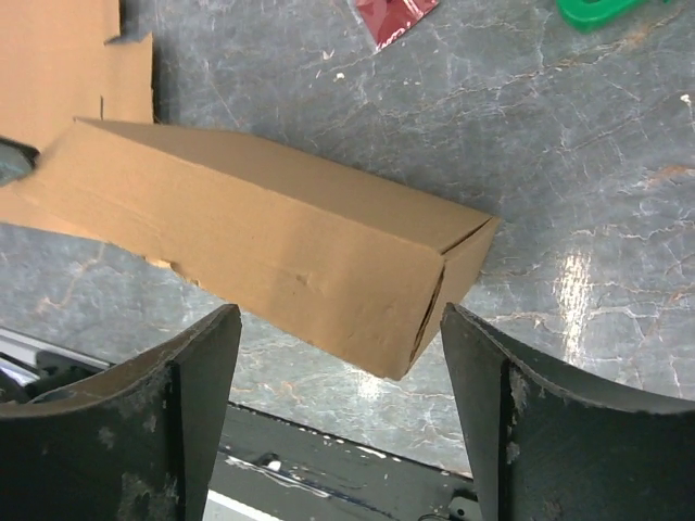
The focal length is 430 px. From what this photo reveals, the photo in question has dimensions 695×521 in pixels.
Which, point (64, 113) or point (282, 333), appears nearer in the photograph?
point (282, 333)

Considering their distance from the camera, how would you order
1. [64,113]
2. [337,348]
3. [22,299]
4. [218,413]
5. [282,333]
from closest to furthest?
[218,413] < [337,348] < [282,333] < [64,113] < [22,299]

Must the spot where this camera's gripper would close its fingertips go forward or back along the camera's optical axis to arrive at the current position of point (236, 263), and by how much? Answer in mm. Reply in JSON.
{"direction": "forward", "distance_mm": 50}

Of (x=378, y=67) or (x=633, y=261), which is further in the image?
(x=378, y=67)

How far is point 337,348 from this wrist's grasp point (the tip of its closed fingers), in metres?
0.030

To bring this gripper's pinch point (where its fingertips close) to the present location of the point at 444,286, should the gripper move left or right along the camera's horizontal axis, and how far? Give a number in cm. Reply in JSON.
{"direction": "right", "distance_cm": 4.7}

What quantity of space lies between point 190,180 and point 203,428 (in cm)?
14.9

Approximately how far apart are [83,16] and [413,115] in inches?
17.66

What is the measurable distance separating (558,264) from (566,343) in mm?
63

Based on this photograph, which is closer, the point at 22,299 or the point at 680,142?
the point at 680,142

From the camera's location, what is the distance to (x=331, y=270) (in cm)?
18.6

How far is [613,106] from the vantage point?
306 mm

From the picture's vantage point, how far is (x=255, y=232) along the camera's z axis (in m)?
0.202

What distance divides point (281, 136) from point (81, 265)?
1.161 feet

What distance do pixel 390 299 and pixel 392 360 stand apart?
0.025 metres

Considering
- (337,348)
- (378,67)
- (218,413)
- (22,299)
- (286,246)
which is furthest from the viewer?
(22,299)

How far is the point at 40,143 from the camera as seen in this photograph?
581 mm

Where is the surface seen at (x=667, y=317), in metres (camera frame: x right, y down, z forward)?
(0.234, 0.041, 0.305)

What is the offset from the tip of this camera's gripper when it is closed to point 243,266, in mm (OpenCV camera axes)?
(-45, -16, 49)

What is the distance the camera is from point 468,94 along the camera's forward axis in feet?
1.136

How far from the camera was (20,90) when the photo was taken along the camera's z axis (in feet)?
1.932

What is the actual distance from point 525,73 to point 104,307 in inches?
21.84

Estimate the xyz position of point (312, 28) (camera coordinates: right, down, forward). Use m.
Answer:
(-0.032, -0.219, 0.398)

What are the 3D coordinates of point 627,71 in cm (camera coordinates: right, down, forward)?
(20.2, -13.6, 30.1)

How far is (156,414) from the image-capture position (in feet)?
0.274

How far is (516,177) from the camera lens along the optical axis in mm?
338

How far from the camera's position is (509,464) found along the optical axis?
9.1 cm
